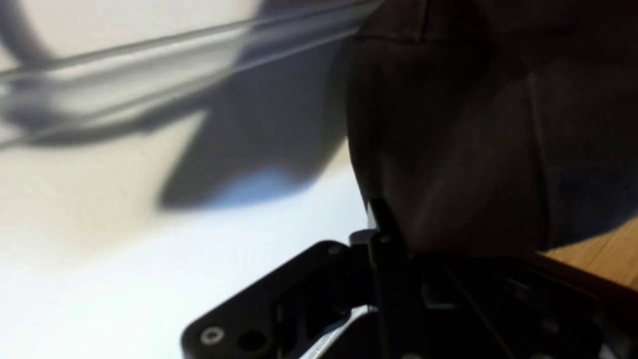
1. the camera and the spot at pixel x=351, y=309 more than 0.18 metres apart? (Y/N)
N
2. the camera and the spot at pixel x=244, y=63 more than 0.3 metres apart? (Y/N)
N
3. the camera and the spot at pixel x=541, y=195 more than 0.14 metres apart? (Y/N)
N
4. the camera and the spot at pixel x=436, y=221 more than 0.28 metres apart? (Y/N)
N
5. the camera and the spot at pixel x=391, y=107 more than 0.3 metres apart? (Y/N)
N
